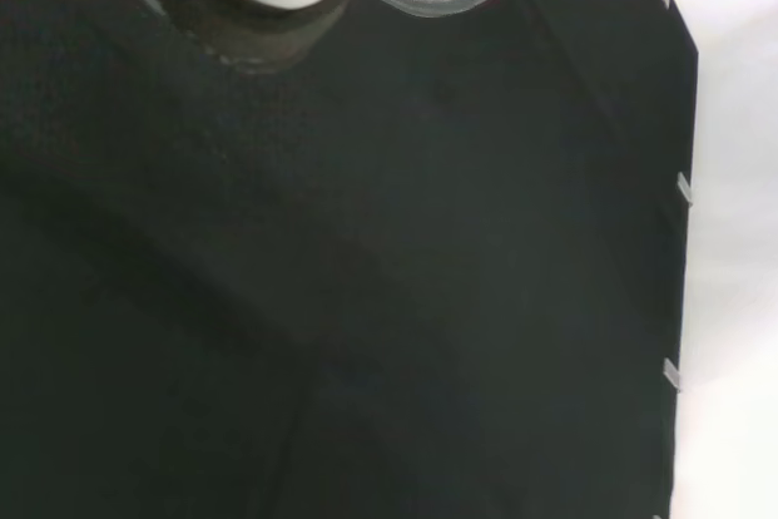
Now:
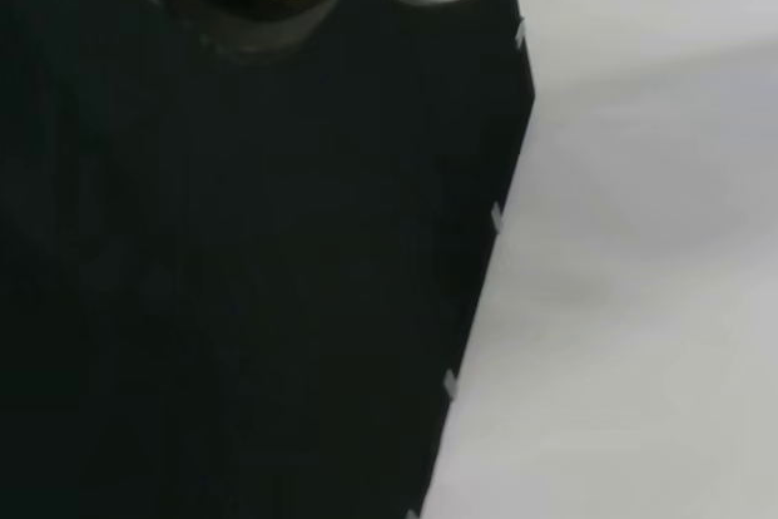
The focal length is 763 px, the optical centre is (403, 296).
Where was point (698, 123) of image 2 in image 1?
out of view
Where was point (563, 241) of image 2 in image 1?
[767, 195]
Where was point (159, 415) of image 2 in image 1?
[375, 443]
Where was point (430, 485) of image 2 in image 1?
[673, 486]
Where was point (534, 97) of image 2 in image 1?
[697, 53]
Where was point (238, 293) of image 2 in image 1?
[427, 312]
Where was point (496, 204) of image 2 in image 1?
[682, 175]
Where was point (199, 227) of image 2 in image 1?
[376, 253]
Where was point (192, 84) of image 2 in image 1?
[342, 116]
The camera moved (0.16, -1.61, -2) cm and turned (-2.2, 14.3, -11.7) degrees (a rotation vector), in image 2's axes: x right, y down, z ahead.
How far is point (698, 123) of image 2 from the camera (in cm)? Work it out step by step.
In image 1: out of view, so can't triangulate
Depth by eye: about 101.8 cm
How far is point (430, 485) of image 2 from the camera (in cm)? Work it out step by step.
In image 1: (673, 486)
Lens distortion: small
Corrected for the turn = (673, 486) rotated by (2.2, -14.3, 11.7) degrees = (434, 476)
Shift in y = 476 - 485 = -9 px, too small to triangulate
Depth by eye: about 84.9 cm
